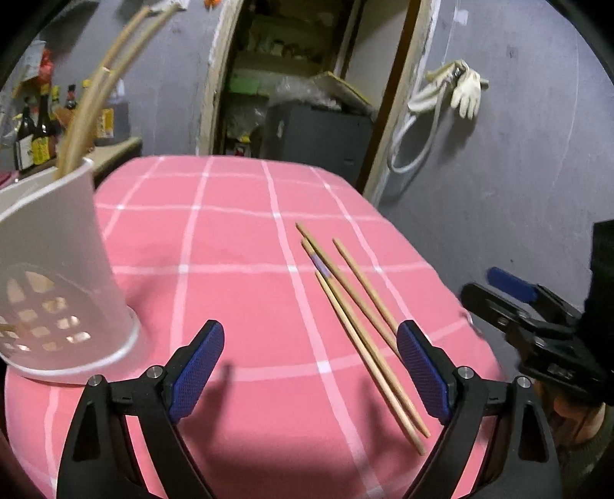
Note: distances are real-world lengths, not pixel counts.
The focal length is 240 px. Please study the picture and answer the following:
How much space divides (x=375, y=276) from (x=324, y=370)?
0.438ft

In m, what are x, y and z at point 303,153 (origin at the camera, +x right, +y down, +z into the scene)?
(-0.024, -0.544, 1.129)

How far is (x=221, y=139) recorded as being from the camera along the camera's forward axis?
4.644 ft

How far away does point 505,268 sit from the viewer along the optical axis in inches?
20.36

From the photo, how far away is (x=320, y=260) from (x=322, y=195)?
167 mm

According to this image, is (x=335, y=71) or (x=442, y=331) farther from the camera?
(x=335, y=71)

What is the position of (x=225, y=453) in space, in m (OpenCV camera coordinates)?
(-0.047, 0.111, 0.093)

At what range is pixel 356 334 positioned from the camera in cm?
18.5

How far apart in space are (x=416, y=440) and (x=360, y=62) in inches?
74.15

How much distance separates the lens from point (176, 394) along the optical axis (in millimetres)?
60

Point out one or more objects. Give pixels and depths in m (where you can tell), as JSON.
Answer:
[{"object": "white perforated utensil holder", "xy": [58, 284]}, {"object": "pink checked tablecloth", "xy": [238, 238], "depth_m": 0.247}]

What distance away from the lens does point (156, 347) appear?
0.134 m

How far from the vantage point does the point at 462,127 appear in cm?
61.2

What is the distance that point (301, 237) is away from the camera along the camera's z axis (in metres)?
0.279

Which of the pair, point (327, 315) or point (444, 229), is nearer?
point (327, 315)

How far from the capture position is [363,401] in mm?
140

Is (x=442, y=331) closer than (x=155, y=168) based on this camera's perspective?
Yes

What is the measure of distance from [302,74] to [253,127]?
0.640 metres
